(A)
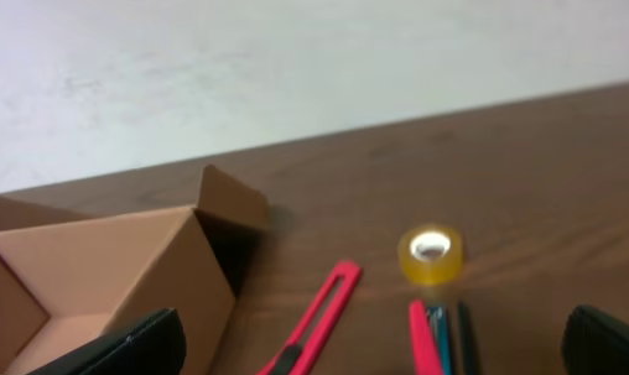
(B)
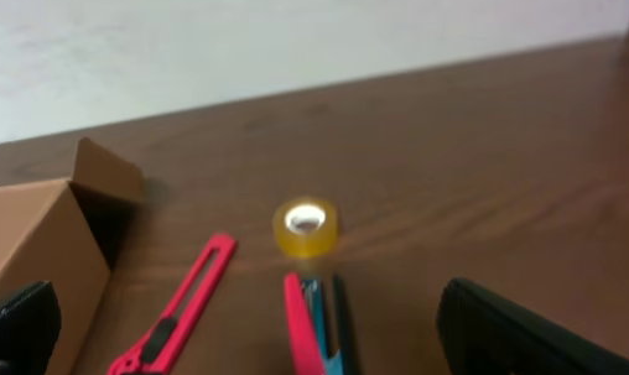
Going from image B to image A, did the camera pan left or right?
Left.
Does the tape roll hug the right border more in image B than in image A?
No.
